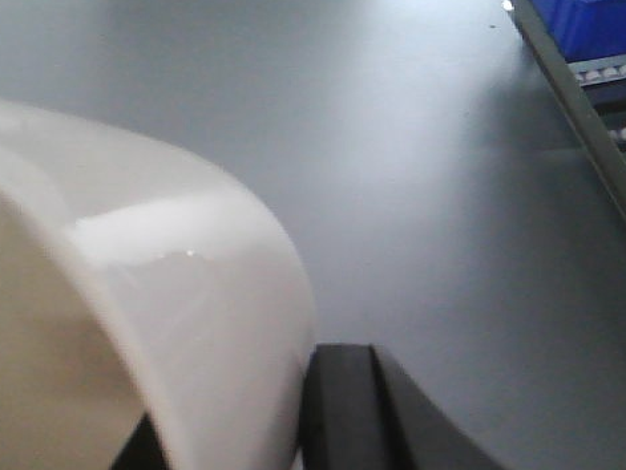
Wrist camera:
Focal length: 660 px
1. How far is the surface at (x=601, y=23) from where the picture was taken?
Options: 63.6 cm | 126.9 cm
126.9 cm
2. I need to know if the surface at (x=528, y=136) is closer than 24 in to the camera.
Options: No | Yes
No
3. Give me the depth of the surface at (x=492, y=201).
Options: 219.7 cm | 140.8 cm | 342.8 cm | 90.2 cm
140.8 cm
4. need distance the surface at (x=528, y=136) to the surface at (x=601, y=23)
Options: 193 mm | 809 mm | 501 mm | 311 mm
311 mm
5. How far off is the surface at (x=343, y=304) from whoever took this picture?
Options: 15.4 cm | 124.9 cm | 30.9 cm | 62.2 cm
124.9 cm
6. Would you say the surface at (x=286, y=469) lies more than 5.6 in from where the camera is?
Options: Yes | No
No
